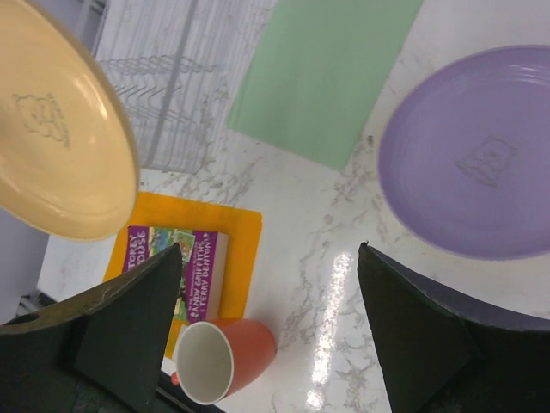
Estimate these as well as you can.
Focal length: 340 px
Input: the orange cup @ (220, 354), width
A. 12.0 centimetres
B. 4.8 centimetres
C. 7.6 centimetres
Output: C. 7.6 centimetres
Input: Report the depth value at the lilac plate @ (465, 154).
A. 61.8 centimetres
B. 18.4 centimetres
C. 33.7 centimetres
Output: C. 33.7 centimetres
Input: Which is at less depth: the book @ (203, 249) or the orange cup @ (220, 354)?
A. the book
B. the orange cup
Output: B. the orange cup
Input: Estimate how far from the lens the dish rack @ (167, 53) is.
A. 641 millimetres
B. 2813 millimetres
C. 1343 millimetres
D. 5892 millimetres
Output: A. 641 millimetres
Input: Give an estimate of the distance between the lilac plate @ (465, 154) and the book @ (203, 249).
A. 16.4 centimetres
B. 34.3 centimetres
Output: B. 34.3 centimetres
